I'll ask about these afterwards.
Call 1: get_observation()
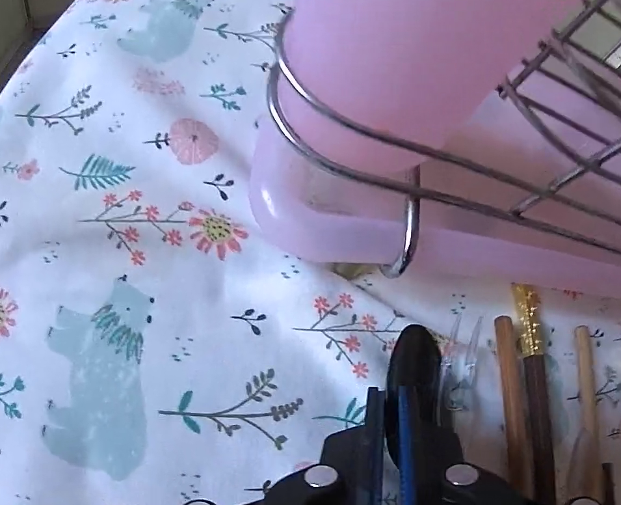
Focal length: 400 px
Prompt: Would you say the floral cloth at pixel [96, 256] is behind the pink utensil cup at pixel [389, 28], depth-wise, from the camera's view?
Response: yes

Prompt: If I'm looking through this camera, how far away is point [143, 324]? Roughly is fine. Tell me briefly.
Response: Estimated at 5 in.

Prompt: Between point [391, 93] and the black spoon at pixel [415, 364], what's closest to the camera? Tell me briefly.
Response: The closer one is point [391, 93].

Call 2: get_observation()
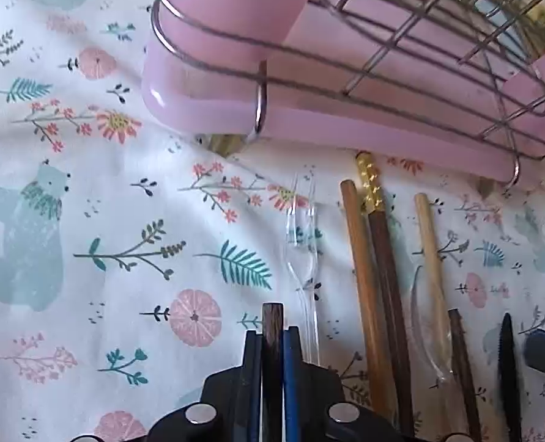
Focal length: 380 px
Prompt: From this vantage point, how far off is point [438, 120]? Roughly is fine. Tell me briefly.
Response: It's about 7 in away.

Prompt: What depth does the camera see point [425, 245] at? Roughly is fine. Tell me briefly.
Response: The depth is 8 in.

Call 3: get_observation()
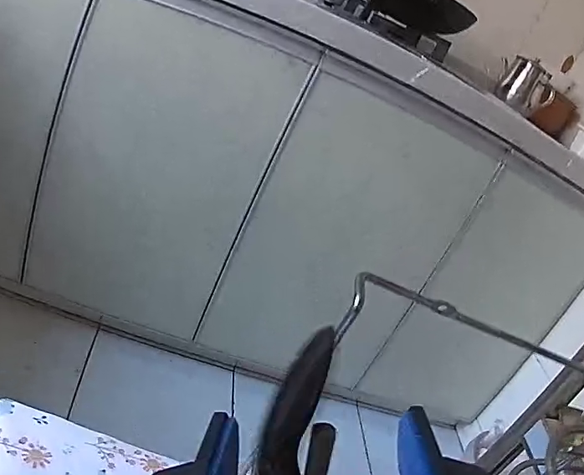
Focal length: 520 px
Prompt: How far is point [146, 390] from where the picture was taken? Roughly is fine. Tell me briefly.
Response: Estimated at 39 in.

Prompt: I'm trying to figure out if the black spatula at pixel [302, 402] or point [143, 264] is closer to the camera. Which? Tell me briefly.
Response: The black spatula at pixel [302, 402] is closer to the camera.

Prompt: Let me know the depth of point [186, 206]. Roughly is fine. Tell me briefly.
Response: Approximately 37 in.

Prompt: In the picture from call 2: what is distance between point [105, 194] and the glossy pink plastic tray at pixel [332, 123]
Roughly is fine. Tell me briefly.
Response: Best guess: 4 in.

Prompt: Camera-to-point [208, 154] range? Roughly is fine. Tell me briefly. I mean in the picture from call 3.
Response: The depth is 35 in.

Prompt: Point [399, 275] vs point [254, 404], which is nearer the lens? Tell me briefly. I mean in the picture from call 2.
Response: It looks like point [254, 404] is nearer.

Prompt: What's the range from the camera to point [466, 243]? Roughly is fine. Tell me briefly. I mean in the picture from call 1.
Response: Estimated at 5 in.

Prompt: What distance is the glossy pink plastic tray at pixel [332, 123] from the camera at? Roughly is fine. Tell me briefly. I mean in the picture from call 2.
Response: It's roughly 7 in from the lens.

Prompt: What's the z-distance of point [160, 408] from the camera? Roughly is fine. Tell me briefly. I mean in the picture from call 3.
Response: 38 in from the camera.

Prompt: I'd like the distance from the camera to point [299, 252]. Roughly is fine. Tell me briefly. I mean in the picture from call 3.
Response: The depth is 39 in.

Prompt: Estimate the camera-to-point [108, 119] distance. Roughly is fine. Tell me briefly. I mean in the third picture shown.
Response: About 33 in from the camera.

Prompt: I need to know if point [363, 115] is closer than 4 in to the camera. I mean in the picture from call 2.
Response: no

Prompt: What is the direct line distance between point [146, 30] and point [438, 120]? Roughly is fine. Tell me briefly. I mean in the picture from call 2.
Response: The distance is about 7 in.

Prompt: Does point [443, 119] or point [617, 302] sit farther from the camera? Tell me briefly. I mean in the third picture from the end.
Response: Point [617, 302] is the farther one.

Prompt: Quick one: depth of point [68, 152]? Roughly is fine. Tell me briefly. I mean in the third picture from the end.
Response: Somewhere near 5 in.

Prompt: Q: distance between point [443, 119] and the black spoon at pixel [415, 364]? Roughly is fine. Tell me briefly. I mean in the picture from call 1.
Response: Best guess: 3 in.

